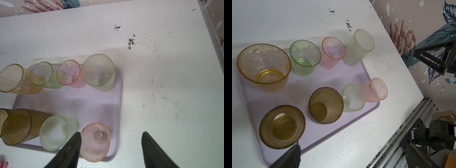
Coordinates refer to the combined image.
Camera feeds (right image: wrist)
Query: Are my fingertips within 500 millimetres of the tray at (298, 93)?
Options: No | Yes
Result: Yes
